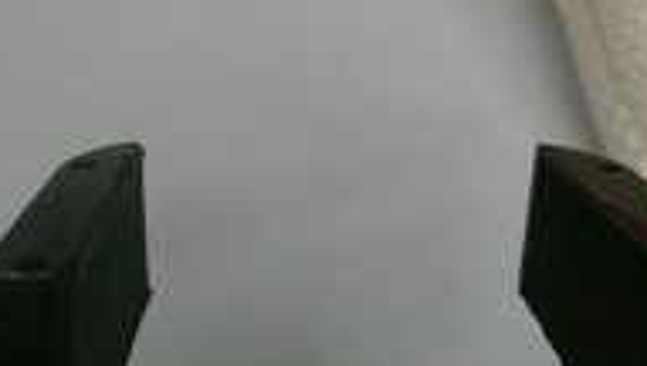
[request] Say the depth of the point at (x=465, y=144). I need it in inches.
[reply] 6.8 inches
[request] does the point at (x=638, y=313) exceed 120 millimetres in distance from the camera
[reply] no
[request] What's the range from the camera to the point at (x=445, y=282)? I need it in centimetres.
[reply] 15.5 centimetres
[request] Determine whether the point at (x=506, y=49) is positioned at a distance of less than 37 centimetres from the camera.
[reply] yes
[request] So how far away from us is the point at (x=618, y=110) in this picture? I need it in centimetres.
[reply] 17.4 centimetres
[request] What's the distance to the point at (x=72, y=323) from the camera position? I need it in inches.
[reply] 2.7 inches
